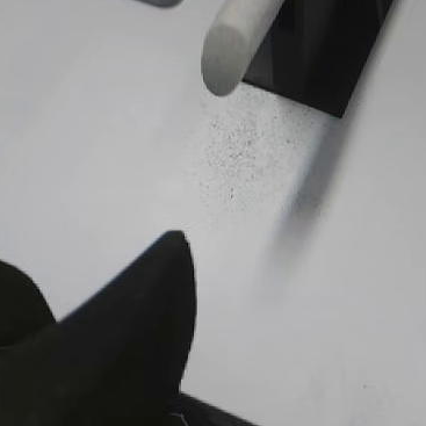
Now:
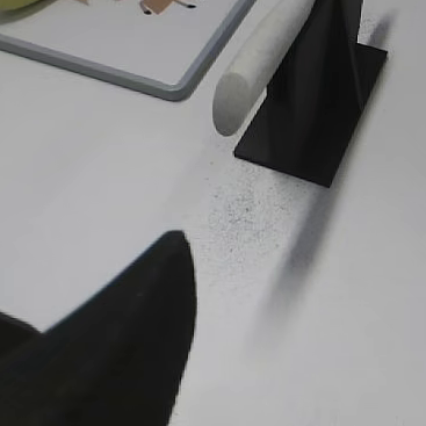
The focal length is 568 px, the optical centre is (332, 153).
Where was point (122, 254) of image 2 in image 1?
[113, 193]
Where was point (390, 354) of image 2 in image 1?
[400, 308]
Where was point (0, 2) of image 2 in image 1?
out of view
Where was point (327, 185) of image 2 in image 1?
[339, 115]
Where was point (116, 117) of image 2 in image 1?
[98, 26]
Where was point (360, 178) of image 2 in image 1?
[375, 107]
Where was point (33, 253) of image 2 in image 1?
[16, 189]
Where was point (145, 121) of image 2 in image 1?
[132, 31]
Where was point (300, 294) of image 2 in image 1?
[306, 241]
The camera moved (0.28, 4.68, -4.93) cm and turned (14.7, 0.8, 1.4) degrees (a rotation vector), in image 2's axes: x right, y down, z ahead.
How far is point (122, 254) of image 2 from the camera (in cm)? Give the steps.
Match in image 1: (113, 193)
Lens distortion: small
With the camera's turn undone = (113, 193) rotated by (-14.7, -0.8, -1.4) degrees = (94, 352)
Disparity in y = 352 - 254 = 98 px
Pixels from centre = 352 - 153 = 199 px
Depth = (focal length · move down - pixels from centre · move ahead) / disparity = (568 · 4.68 - 199 · (-4.93)) / 98 = (2658.24 - (-981.07)) / 98 = 3639.31 / 98 = 37.1 cm
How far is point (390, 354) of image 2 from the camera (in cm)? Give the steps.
Match in image 1: (400, 308)
Lens distortion: small
With the camera's turn undone = (400, 308) rotated by (-14.7, -0.8, -1.4) degrees = (405, 478)
Disparity in y = 478 - 354 = 124 px
Pixels from centre = 478 - 153 = 325 px
Depth = (focal length · move down - pixels from centre · move ahead) / disparity = (568 · 4.68 - 325 · (-4.93)) / 124 = (2658.24 - (-1602.25)) / 124 = 4260.49 / 124 = 34.4 cm
